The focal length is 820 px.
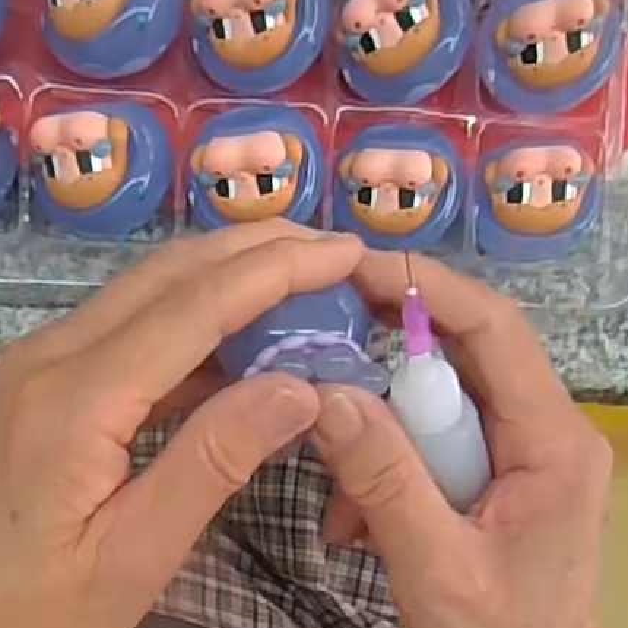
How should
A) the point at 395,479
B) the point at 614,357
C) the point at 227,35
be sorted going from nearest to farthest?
the point at 395,479, the point at 227,35, the point at 614,357

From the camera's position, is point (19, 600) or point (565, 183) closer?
point (19, 600)

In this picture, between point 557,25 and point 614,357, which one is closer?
point 557,25

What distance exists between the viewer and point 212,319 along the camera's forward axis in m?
0.190

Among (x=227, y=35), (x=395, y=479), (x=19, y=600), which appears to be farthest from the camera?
(x=227, y=35)

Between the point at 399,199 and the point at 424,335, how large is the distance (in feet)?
0.272

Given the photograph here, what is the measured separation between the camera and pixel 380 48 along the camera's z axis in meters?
0.267

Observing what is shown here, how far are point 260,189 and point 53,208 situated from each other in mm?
62

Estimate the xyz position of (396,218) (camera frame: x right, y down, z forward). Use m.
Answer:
(0.025, -0.028, 0.266)

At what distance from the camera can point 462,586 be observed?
19.9 centimetres

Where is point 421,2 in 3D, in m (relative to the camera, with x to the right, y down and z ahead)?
(0.030, -0.090, 0.262)

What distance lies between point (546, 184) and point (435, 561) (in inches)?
5.09

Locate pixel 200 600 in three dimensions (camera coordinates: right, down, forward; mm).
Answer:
(-48, 122, 335)

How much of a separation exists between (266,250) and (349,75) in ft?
0.338

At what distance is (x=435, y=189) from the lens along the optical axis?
26.4 cm

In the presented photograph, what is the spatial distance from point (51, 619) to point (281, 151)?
0.142 m

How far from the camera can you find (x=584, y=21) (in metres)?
0.268

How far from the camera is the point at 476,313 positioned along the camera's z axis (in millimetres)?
217

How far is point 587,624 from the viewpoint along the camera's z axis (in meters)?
0.212

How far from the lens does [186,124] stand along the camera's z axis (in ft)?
0.854

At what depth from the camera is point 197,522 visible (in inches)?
7.26

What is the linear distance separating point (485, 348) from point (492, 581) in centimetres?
5.8

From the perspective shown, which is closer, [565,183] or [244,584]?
[565,183]
